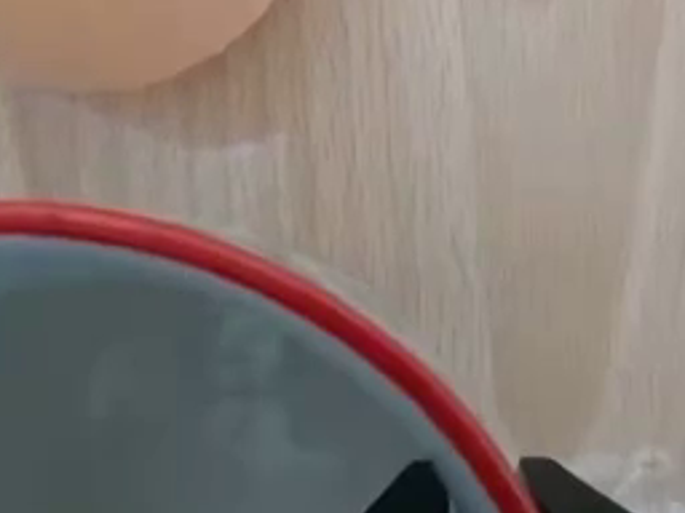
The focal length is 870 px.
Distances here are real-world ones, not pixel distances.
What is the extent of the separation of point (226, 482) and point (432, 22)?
0.095 metres

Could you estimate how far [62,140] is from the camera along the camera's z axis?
0.548 feet

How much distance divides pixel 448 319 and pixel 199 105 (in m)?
0.062

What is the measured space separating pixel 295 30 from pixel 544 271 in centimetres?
6.5

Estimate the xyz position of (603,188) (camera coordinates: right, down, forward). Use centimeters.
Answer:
(5.0, -1.3, 16.4)

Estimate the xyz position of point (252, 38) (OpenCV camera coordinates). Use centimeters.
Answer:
(-1.6, -4.0, 16.5)

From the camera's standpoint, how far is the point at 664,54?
0.532ft

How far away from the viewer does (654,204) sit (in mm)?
163

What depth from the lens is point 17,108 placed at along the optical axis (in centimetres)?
16.7

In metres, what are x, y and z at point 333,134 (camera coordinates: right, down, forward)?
(-0.001, -0.022, 0.166)

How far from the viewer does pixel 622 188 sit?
0.537ft

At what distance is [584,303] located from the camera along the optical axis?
0.541ft

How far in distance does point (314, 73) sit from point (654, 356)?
85 mm

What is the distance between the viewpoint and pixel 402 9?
0.164m

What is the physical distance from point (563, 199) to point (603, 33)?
31mm

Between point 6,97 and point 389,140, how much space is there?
0.071m

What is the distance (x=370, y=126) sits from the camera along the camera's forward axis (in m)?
0.165

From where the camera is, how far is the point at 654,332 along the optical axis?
16.4 cm
